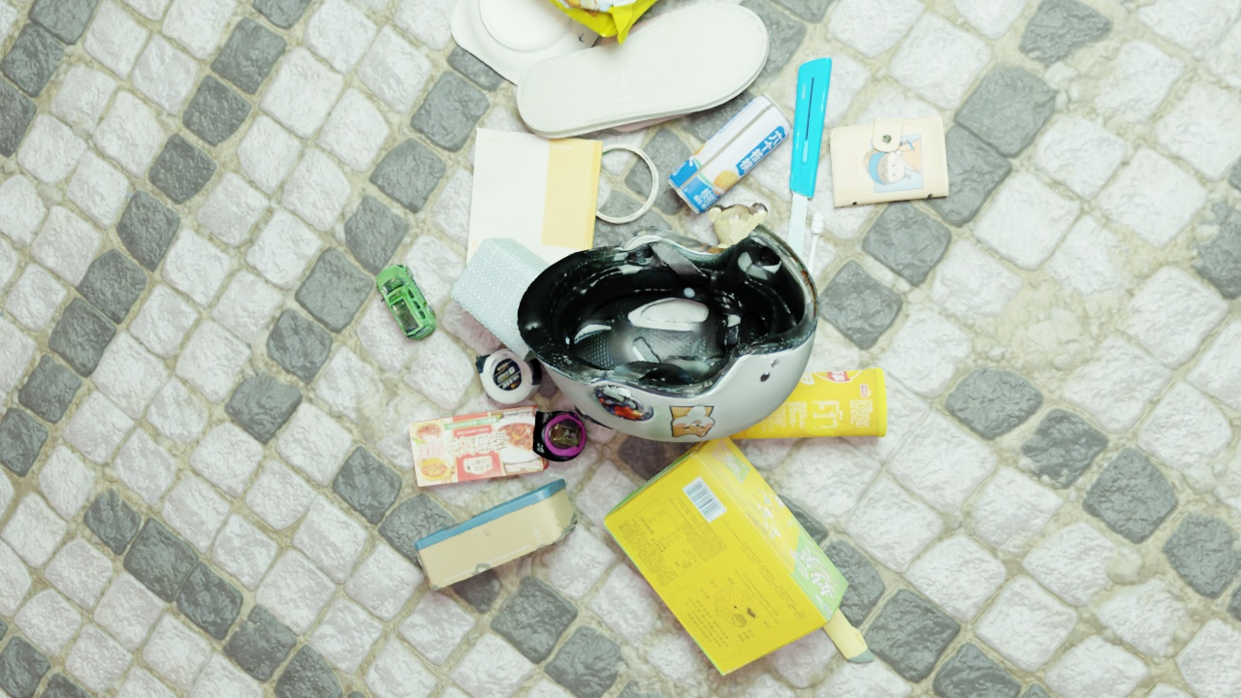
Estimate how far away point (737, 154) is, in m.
0.907
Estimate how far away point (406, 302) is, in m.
1.003
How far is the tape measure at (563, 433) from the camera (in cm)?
97.8
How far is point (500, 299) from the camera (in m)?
0.909
